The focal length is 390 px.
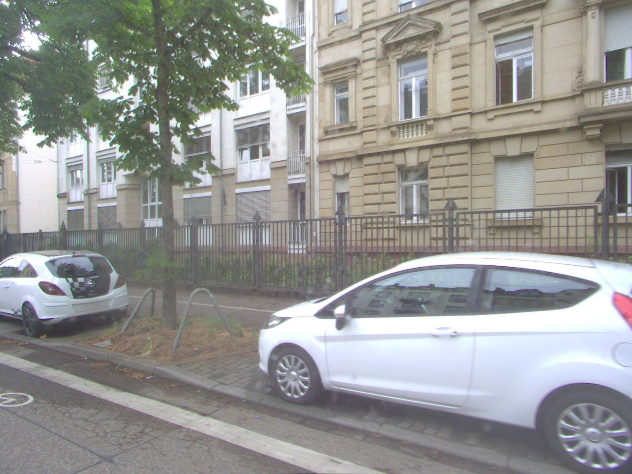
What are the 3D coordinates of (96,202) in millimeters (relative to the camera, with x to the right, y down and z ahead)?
(-14304, -2156, 25284)

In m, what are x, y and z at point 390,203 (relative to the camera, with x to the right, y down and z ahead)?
(2.80, -1.20, 14.55)

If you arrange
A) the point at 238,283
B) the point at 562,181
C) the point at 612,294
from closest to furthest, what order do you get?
the point at 612,294, the point at 238,283, the point at 562,181

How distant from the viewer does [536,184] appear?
40.2ft

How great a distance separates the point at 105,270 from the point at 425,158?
35.1 ft

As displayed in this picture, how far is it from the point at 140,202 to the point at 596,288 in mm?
24517

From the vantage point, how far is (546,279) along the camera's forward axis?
2.94 m

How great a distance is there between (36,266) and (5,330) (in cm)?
141

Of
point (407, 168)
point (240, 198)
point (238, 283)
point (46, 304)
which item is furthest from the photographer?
point (240, 198)

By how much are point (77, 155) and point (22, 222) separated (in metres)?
10.7

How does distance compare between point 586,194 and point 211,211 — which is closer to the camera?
point 586,194

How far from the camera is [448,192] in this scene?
13.4 m

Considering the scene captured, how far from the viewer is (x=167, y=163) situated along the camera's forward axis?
20.2 feet

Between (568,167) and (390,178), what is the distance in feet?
18.4

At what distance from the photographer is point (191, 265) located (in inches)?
472

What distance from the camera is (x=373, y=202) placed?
14.9 m

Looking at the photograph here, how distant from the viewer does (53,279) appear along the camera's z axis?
6973 millimetres

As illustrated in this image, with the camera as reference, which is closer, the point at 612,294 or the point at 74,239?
the point at 612,294

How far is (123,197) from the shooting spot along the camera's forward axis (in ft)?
77.9

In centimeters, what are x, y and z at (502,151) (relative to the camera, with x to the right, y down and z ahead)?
(610, -269, 1273)

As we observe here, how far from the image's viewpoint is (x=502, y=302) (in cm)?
373

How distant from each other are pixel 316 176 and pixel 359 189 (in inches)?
83.4

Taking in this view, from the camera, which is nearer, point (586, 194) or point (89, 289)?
point (89, 289)
